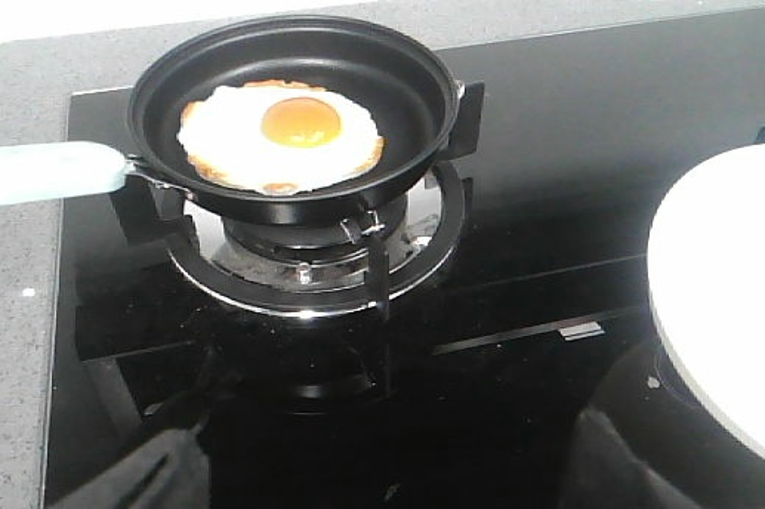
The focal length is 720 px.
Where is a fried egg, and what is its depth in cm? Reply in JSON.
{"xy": [284, 133], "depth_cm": 36.7}
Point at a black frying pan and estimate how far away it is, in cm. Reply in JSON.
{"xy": [416, 89], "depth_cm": 39.7}
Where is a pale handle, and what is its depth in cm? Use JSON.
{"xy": [31, 169], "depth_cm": 28.7}
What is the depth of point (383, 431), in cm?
33.7
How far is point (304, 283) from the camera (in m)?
0.385
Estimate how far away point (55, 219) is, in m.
0.441
